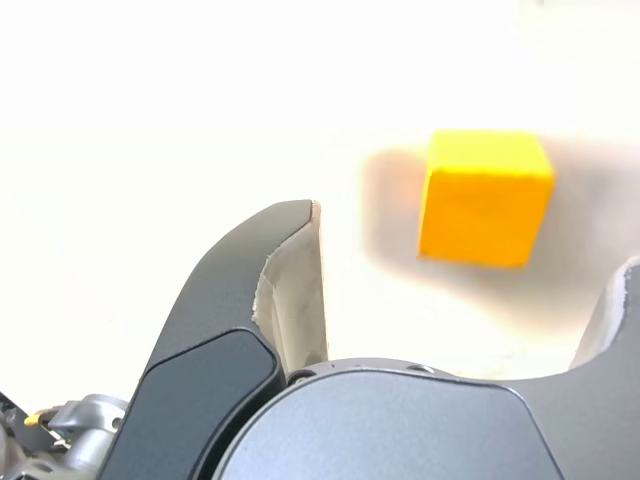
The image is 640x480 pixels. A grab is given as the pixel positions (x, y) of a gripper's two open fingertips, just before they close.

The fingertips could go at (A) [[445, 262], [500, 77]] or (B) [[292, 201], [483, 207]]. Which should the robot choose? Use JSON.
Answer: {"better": "A", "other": "finger_hits_object"}

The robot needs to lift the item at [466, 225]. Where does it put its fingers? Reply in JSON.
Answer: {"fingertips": [[394, 173], [556, 194]]}

